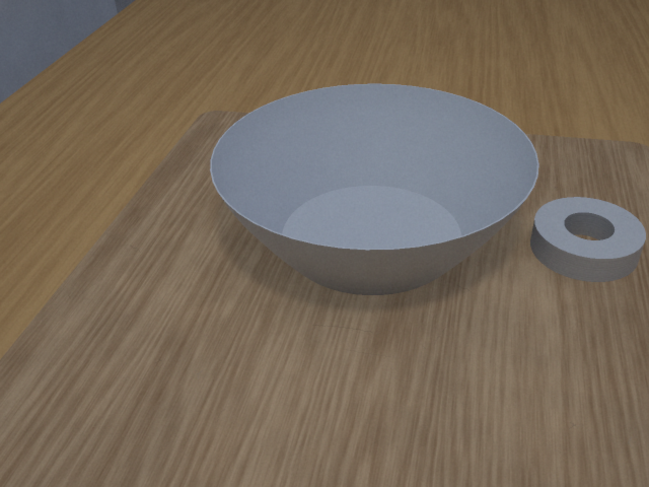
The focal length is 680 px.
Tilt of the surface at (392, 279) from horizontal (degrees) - 57°
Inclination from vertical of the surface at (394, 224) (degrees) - 90°
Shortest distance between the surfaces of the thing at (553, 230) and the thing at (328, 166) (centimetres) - 2.9 centimeters
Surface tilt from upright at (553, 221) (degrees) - 90°
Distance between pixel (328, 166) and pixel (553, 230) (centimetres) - 17.4 centimeters
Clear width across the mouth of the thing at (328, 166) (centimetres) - 20.6 centimeters
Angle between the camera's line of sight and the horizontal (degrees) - 37°
